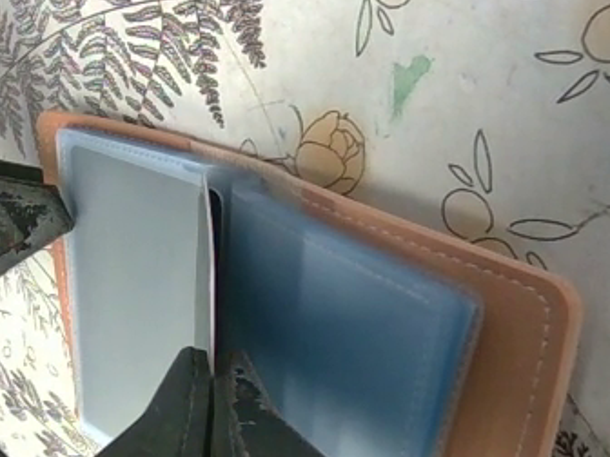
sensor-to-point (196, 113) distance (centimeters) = 18
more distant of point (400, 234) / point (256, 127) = point (256, 127)
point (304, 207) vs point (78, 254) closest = point (304, 207)
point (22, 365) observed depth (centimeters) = 29
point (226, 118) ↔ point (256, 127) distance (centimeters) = 1
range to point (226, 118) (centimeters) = 18
